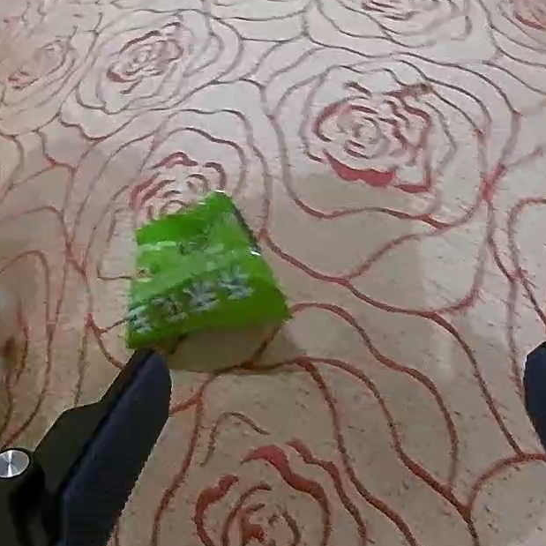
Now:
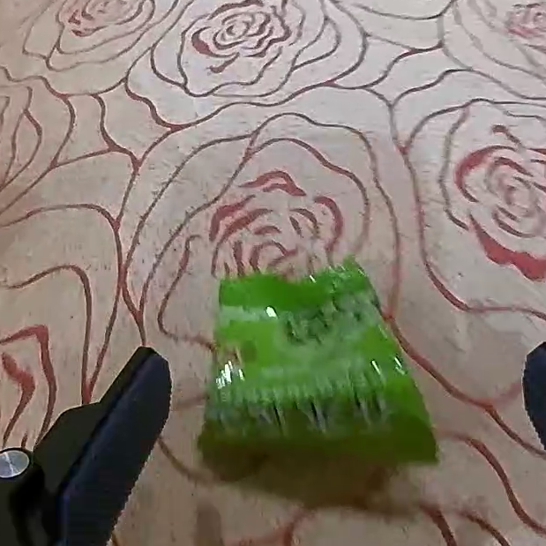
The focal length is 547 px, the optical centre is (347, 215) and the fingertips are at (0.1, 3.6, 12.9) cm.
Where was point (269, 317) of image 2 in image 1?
[170, 245]
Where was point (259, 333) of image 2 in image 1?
[162, 256]
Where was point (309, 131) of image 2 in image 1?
[199, 120]
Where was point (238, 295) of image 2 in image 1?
[148, 236]
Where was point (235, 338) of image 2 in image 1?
[145, 262]
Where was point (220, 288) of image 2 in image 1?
[137, 237]
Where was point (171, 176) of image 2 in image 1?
[99, 174]
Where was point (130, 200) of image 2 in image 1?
[70, 197]
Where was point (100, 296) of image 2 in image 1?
[54, 266]
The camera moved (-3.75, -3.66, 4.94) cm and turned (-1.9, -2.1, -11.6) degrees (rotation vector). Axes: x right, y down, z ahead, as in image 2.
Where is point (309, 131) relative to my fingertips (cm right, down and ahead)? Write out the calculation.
Same point in image 1: (199, 120)
Lens distortion: too large to triangulate
Estimated depth ≈ 21.6 cm
Right of the camera = (x - centre x) × depth / focal length = (309 - 347) × 21.6 / 547 = -1.5 cm
Down from the camera = (y - centre y) × depth / focal length = (131 - 215) × 21.6 / 547 = -3.3 cm
From the fingertips = (right, down, depth) - fingertips = (-1.5, -3.3, 21.6) - (0.1, 3.6, 12.9) = (-1.6, -6.9, 8.7) cm
Would closing now pinch that exact spot? no
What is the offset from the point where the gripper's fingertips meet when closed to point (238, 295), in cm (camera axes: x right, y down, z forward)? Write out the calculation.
Same point in image 1: (148, 236)
Lens distortion: small
Without the rotation = (148, 236) rotated by (1.9, 2.1, 11.6) degrees = (172, 180)
Disparity in y = 180 - 295 = -115 px
Pixels from centre = 180 - 215 = -35 px
Depth = (focal length × move down - pixels from centre × move ahead) / disparity = (547 × (-3.66) - (-35) × 4.94) / (-115) = (-2002.02 - (-172.9)) / (-115) = -1829.12 / (-115) = 15.9 cm
Right of the camera ≈ -3.3 cm
Down from the camera ≈ 2.4 cm
From the fingertips = (right, down, depth) - fingertips = (-3.3, 2.4, 15.9) - (0.1, 3.6, 12.9) = (-3.4, -1.2, 3.0) cm
Would closing now pinch that exact spot? no
